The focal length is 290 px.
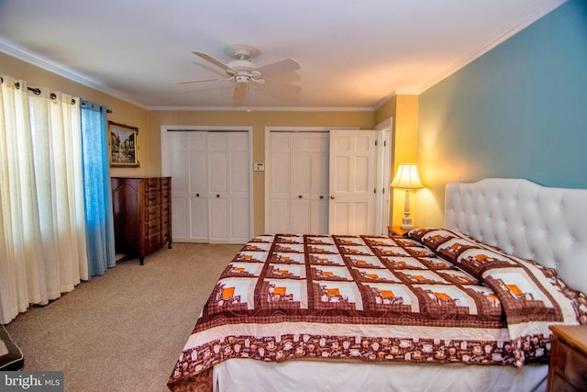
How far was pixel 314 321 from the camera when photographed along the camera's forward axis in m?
1.50

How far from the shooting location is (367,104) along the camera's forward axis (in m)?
4.36

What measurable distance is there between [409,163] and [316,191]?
5.70 feet

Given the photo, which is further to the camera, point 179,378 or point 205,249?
point 205,249

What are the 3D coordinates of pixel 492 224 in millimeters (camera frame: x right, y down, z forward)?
(1497, 213, 2152)

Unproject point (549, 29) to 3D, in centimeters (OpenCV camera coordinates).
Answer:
(158, -102, 177)

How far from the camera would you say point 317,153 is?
475 cm

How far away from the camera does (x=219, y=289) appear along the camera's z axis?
163cm

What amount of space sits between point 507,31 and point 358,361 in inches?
95.7

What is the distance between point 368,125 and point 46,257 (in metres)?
4.37

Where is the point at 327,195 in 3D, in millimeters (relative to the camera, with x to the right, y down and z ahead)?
(576, -15, 4801)

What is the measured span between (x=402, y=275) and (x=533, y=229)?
0.86m

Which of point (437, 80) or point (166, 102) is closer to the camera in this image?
point (437, 80)

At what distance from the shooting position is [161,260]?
402 centimetres

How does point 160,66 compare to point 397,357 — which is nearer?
point 397,357

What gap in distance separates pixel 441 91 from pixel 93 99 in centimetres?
400

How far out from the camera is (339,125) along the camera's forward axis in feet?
15.2

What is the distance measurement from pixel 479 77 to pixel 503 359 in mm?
2124

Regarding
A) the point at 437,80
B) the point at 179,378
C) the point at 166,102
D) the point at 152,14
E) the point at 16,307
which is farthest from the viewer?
the point at 166,102

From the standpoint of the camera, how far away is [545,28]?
5.91ft

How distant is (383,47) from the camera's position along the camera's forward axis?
94.4 inches

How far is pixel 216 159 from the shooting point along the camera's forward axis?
4.84 meters

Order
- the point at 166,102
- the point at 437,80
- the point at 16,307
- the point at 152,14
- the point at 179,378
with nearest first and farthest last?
1. the point at 179,378
2. the point at 152,14
3. the point at 16,307
4. the point at 437,80
5. the point at 166,102
